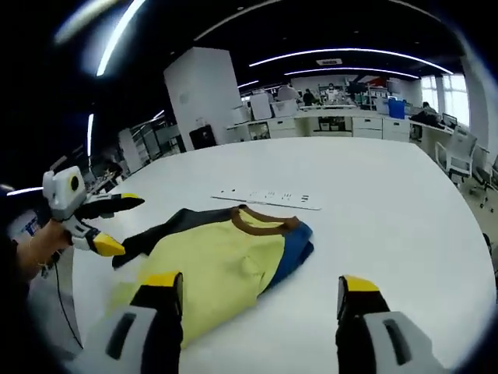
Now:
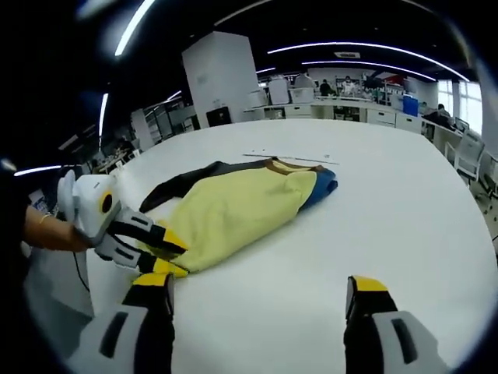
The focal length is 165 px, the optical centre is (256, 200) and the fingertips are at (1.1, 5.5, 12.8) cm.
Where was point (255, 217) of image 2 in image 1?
[210, 306]
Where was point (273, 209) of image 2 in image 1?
[229, 298]
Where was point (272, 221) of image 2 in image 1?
[228, 313]
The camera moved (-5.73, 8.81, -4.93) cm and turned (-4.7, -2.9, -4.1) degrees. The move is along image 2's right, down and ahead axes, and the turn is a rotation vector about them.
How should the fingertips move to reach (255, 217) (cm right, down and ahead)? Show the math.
In image 1: (210, 306)
Lens distortion: too large to triangulate
Depth: about 22.4 cm
Right of the camera = (x - centre x) * depth / focal length = (255 - 256) * 22.4 / 165 = -0.1 cm
Down from the camera = (y - centre y) * depth / focal length = (217 - 200) * 22.4 / 165 = 2.3 cm
Offset = (right, down, depth) - fingertips = (-0.1, 2.3, 22.4) - (1.1, 5.5, 12.8) = (-1.2, -3.2, 9.6) cm
If I closed now, would that point be between the fingertips? no
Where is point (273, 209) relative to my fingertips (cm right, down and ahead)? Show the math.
In image 1: (229, 298)
Lens distortion: too large to triangulate
Depth: about 23.2 cm
Right of the camera = (x - centre x) * depth / focal length = (273 - 256) * 23.2 / 165 = 2.4 cm
Down from the camera = (y - centre y) * depth / focal length = (209 - 200) * 23.2 / 165 = 1.3 cm
Offset = (right, down, depth) - fingertips = (2.4, 1.3, 23.2) - (1.1, 5.5, 12.8) = (1.3, -4.2, 10.4) cm
If I closed now, would that point be between the fingertips? no
